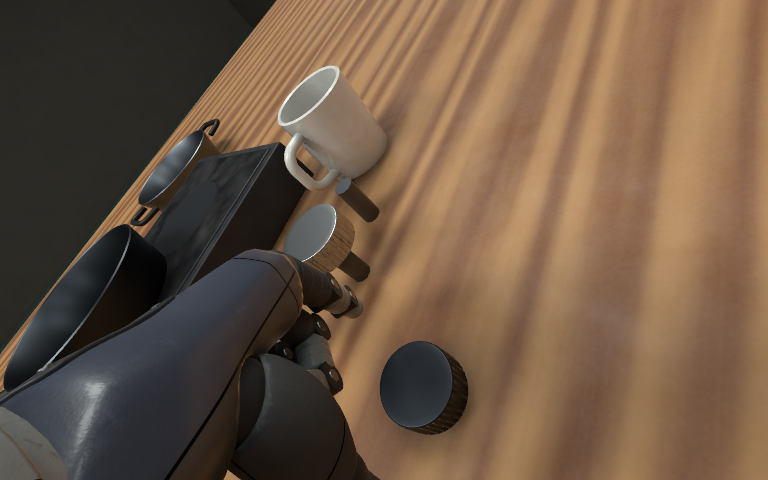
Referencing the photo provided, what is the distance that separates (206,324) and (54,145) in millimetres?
6584

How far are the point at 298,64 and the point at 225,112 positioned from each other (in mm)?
249

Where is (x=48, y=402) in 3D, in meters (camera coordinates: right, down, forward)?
(-0.058, 0.028, 0.062)

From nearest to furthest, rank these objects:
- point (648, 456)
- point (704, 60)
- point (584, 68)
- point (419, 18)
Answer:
point (648, 456) → point (704, 60) → point (584, 68) → point (419, 18)

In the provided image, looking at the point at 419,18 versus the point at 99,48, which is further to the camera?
the point at 99,48

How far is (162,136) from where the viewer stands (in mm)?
5767

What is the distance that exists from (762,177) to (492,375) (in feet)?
0.56

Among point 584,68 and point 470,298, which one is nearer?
point 470,298

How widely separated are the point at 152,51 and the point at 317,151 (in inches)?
273.57

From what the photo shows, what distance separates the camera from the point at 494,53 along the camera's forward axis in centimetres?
37.1

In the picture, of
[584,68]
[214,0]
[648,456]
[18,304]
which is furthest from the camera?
[214,0]

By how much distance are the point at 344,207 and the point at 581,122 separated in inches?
8.82

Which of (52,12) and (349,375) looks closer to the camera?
(349,375)

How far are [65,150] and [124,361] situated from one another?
6599mm

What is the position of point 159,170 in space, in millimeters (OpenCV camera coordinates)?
(-463, -143, 737)

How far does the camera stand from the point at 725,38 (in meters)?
0.23

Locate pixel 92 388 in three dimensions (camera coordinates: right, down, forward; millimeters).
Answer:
(-52, 26, 63)

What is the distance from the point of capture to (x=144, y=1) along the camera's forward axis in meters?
5.48

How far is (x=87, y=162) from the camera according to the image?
5083mm

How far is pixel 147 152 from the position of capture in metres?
5.62

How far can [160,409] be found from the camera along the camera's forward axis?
0.217 ft

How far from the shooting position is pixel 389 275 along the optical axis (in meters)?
0.29

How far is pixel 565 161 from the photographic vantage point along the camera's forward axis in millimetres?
253
